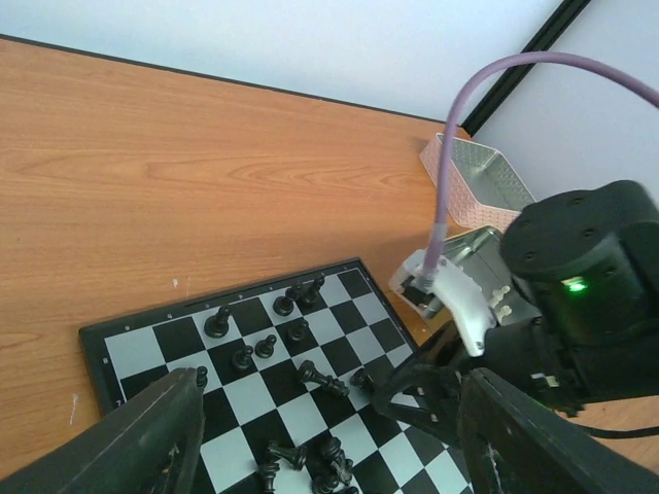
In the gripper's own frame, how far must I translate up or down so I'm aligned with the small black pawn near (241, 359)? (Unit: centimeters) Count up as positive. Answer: -14.0
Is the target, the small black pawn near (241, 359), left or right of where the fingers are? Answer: left
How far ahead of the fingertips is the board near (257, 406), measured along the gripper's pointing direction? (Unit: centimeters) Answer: 15.3
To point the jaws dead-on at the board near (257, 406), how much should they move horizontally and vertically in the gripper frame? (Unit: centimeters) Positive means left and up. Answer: 5.5, -16.3
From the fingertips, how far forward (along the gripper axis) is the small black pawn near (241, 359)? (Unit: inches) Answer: 7.0
